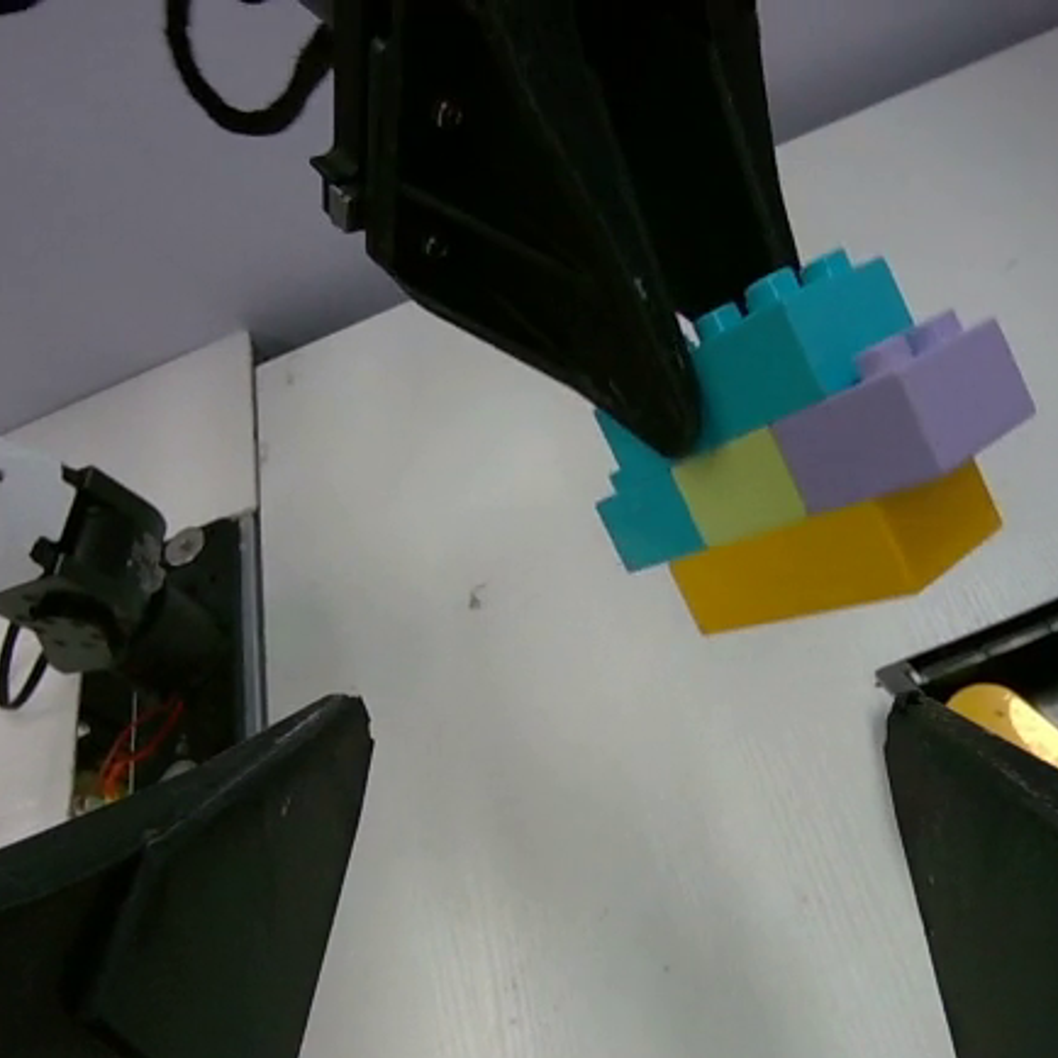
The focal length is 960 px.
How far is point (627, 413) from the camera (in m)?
0.194
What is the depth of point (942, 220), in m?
0.608
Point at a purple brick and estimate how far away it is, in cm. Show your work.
Pixel: (942, 391)
Opposite edges: (791, 470), (1012, 360)
Size in the image = sqrt((1012 - 791)^2 + (470 - 360)^2) = 247 px
Actual size ≈ 4.3 cm
Depth = focal length * actual size / size in the image = 960 * 4.3 / 247 = 16.7 cm
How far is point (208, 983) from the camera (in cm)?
9.6
